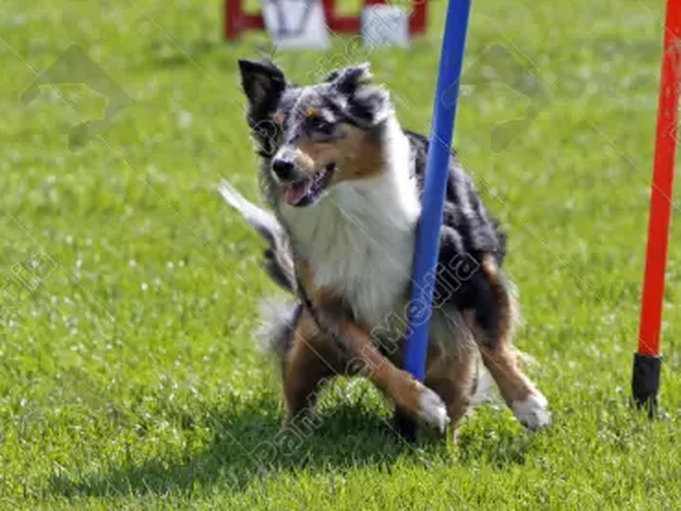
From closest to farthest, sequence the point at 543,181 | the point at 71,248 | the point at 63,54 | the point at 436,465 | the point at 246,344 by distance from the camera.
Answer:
the point at 436,465
the point at 246,344
the point at 71,248
the point at 543,181
the point at 63,54

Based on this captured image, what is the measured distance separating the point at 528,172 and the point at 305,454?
530 cm

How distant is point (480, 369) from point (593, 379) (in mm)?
737

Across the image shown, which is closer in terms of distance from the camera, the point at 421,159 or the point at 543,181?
the point at 421,159

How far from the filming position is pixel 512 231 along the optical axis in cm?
927

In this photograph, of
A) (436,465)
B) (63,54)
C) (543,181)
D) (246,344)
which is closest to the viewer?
(436,465)

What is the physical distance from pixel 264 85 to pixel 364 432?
4.01 feet

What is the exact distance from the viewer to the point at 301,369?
19.5ft

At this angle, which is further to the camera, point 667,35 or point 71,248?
point 71,248

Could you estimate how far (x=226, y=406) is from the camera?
6.34 metres

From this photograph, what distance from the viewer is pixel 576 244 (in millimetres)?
8864

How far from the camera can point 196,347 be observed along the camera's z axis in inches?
278

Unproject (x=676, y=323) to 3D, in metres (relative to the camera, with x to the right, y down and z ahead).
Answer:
(1.44, 0.29, 7.38)

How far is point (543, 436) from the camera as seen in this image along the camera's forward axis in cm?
573

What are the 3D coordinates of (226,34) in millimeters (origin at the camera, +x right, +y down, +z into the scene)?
(-975, -1888, 14905)

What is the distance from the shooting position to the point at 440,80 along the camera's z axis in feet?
18.4

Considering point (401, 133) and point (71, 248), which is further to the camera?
point (71, 248)

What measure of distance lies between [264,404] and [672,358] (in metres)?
1.65

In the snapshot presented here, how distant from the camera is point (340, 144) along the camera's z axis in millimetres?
5541

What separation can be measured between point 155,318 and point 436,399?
2289 mm

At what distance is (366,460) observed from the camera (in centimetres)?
551

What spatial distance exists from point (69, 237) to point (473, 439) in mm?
3671

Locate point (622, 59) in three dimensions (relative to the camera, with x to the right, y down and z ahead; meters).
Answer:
(2.33, -1.61, 14.30)
